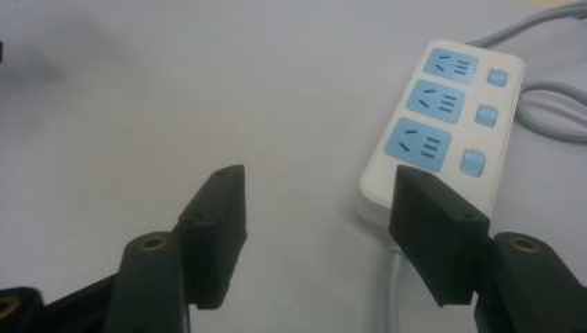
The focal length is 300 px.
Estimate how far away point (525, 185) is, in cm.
19.7
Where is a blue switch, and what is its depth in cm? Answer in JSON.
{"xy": [474, 158], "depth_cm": 17.8}
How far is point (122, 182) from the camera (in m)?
0.220
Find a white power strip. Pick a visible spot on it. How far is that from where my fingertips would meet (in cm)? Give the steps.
Where the fingertips would meet: at (316, 184), depth ≈ 11.2 cm
White power strip: at (445, 136), depth ≈ 18.8 cm
Forward = object depth - fingertip depth = 18.8 - 11.2 = 7.6 cm
Right of the fingertips ≈ 8.6 cm
Down from the fingertips ≈ -2.5 cm
Straight-line distance = sqrt(forward^2 + right^2 + down^2) = sqrt(7.6^2 + 8.6^2 + (-2.5)^2) = 11.7 cm
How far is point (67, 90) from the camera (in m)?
0.283
